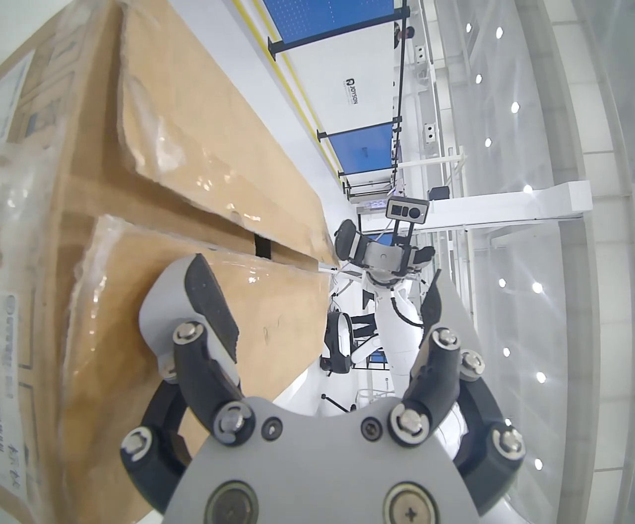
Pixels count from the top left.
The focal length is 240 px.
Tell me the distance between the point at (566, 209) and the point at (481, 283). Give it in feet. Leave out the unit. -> 10.7
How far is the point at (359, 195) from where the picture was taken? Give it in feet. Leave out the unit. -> 19.3
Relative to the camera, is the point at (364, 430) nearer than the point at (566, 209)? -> Yes
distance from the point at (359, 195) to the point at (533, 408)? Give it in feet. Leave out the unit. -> 22.3
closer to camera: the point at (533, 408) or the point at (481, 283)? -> point at (533, 408)
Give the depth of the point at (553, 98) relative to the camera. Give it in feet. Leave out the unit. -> 16.2
